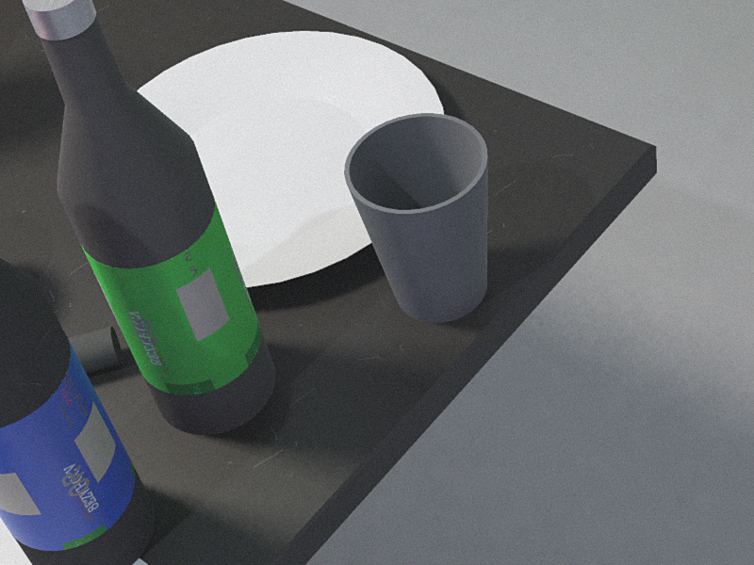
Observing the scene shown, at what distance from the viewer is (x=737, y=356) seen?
6.226ft

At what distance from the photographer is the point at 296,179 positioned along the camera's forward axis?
989 mm

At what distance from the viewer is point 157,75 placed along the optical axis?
1.06 metres

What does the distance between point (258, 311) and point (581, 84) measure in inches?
58.87

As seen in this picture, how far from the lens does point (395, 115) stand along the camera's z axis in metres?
1.00

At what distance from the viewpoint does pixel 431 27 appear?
2479 millimetres

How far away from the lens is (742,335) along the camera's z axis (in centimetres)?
191.9

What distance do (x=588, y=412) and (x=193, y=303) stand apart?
1.18 m

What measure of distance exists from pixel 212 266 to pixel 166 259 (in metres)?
0.03

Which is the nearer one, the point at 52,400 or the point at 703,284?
the point at 52,400

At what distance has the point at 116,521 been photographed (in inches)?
30.51

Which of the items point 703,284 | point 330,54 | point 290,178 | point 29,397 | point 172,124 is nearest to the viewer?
point 29,397

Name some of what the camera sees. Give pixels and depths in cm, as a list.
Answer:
- cup (432, 238): 81.5 cm

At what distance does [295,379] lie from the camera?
2.865 ft

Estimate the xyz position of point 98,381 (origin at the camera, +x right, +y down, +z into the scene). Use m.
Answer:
(-0.176, 0.063, 0.900)

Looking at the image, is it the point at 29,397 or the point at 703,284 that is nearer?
the point at 29,397

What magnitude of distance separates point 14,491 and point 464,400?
1.24 metres

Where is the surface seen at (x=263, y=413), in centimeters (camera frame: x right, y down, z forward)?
(-6.9, 7.9, 86.0)
